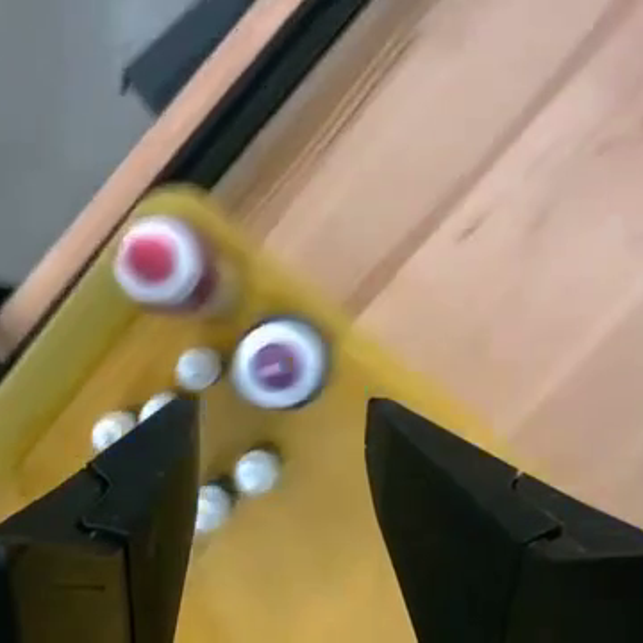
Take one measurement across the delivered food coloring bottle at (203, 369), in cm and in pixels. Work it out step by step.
Actual size ≈ 1.9 cm
Edge pixels: (175, 369), (220, 369)
Apparent size = 220 − 175 = 45 px
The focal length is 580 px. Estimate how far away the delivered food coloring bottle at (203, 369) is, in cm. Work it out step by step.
Depth = focal length × actual size ÷ apparent size = 580 × 1.9 ÷ 45 = 24.5 cm
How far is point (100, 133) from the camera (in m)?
1.208
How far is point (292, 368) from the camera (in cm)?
18.4
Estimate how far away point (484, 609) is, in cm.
6.8
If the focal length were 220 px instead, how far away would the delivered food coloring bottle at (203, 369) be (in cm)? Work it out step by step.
Depth = focal length × actual size ÷ apparent size = 220 × 1.9 ÷ 45 = 9.3 cm
